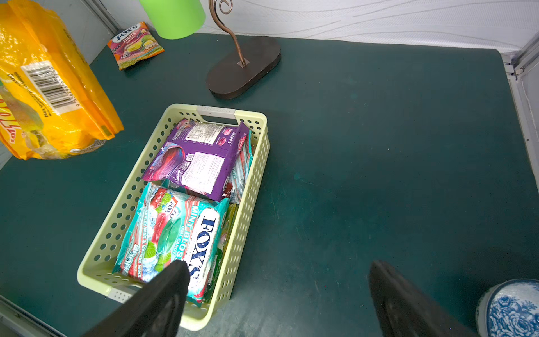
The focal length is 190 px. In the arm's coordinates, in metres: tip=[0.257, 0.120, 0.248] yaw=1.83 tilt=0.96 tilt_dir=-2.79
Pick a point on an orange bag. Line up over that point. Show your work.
Orange bag: at (59, 116)
Spot straight below the gripper: (295, 273)
Gap right in the image ≈ -0.243 m
Gap up in the image ≈ 0.138 m
Image right, in the arm's axes = (cos(yaw), sin(yaw)) = (cos(1.83), sin(1.83)) = (-0.256, 0.967)
Image up, in the arm's axes = (-sin(yaw), cos(yaw)) = (-0.967, -0.256)
Move = gap right × image right + gap up × image up = -0.243 × (-0.256, 0.967) + 0.138 × (-0.967, -0.256) = (-0.071, -0.270) m
New position = tip + move = (0.257, 0.120) + (-0.071, -0.270) = (0.186, -0.150) m
Distance to move = √((-0.071)² + (-0.270)²) = 0.279 m
Lined up already (within 0.02 m)? 0.279 ≥ 0.02, so no
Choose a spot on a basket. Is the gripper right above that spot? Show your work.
Basket: at (96, 277)
Spot straight below the gripper: (295, 273)
Gap right in the image ≈ -0.274 m
Gap up in the image ≈ -0.008 m
Image right, in the arm's axes = (cos(yaw), sin(yaw)) = (cos(1.83), sin(1.83)) = (-0.256, 0.967)
Image up, in the arm's axes = (-sin(yaw), cos(yaw)) = (-0.967, -0.256)
Move = gap right × image right + gap up × image up = -0.274 × (-0.256, 0.967) + (-0.008) × (-0.967, -0.256) = (0.078, -0.263) m
New position = tip + move = (0.257, 0.120) + (0.078, -0.263) = (0.335, -0.143) m
Distance to move = √(0.078² + (-0.263)²) = 0.274 m
Lined up (within 0.02 m)? 0.274 ≥ 0.02, so no
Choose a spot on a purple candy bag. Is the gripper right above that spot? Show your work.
Purple candy bag: at (195, 158)
Spot straight below the gripper: (295, 273)
Gap right in the image ≈ -0.165 m
Gap up in the image ≈ 0.164 m
Image right, in the arm's axes = (cos(yaw), sin(yaw)) = (cos(1.83), sin(1.83)) = (-0.256, 0.967)
Image up, in the arm's axes = (-sin(yaw), cos(yaw)) = (-0.967, -0.256)
Move = gap right × image right + gap up × image up = -0.165 × (-0.256, 0.967) + 0.164 × (-0.967, -0.256) = (-0.116, -0.202) m
New position = tip + move = (0.257, 0.120) + (-0.116, -0.202) = (0.141, -0.082) m
Distance to move = √((-0.116)² + (-0.202)²) = 0.233 m
Lined up (within 0.02 m)? 0.233 ≥ 0.02, so no
